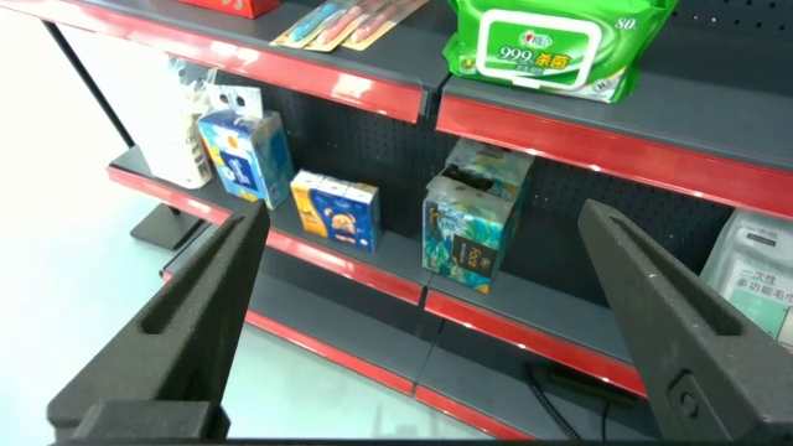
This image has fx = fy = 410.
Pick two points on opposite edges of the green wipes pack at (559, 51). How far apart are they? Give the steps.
Actual size ≈ 20.9 cm
Endpoints: (444, 51), (641, 51)
Size in the image = 641 - 444 = 197 px
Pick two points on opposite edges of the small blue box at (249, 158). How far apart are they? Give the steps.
Actual size ≈ 15.1 cm
Endpoints: (217, 167), (288, 148)
Size in the image = √((288 - 217)² + (167 - 148)²) = 73 px
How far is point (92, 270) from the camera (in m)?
1.401
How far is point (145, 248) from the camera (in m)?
1.462
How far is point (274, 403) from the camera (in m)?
1.102
